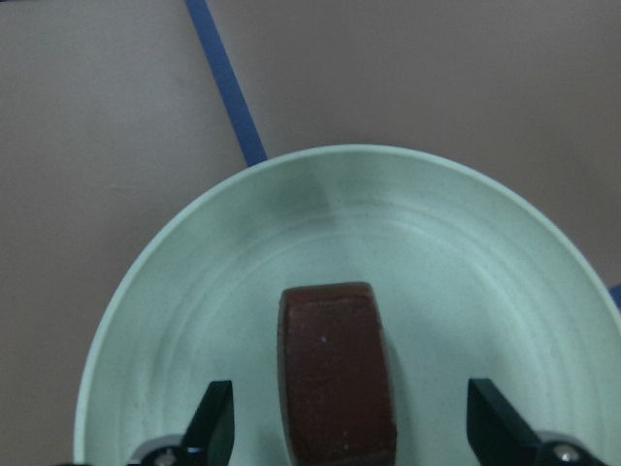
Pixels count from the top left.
- Is the pale green plate at (437, 253) nearer to the camera than the dark reddish-brown bun at (337, 368), or the other way round?
- Looks like the dark reddish-brown bun.
- Is the point at (605, 417) nearer to the camera than the point at (316, 80), or the other way round?
- Looks like the point at (605, 417).
- Is the point at (23, 111) nearer to the camera than the point at (414, 436), or the other way round?
- Looks like the point at (414, 436).
- The dark reddish-brown bun at (337, 368) from the pale green plate at (437, 253), distance?
- Roughly 7.8 centimetres.
